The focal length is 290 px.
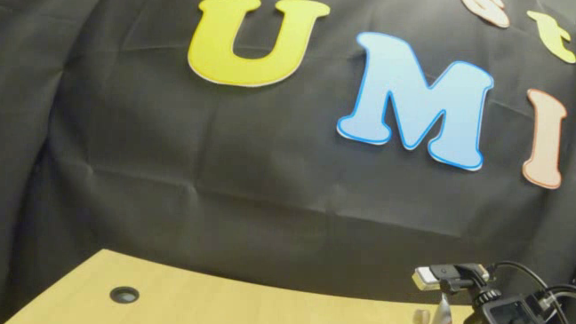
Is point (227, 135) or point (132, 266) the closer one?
point (132, 266)

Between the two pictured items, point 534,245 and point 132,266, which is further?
point 534,245

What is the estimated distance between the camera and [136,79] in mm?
745

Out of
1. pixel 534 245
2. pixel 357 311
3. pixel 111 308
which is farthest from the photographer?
pixel 534 245

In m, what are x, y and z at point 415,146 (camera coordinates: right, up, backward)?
(0.339, 0.059, -0.717)

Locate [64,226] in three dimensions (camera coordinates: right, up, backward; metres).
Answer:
(-0.768, -0.190, -0.728)

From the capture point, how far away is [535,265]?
27.05 inches

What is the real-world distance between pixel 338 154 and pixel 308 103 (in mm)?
172

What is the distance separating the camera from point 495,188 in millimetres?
700

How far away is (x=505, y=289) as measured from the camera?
686 millimetres

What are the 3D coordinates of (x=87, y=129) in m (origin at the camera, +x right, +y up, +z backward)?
(-0.627, 0.159, -0.738)

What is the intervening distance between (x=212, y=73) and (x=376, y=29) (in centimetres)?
48.8

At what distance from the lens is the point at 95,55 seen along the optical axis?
747mm

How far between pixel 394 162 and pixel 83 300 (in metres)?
0.804

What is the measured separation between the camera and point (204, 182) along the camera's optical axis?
0.727 metres

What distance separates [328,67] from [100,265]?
2.641 feet

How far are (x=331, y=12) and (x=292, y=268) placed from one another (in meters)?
0.851

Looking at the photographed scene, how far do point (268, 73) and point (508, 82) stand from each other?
2.528 feet

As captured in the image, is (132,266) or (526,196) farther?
(526,196)

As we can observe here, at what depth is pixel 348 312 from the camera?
0.531 m

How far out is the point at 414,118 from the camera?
0.719m

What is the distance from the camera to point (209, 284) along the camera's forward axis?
22.22 inches

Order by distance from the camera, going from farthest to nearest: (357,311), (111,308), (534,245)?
1. (534,245)
2. (357,311)
3. (111,308)
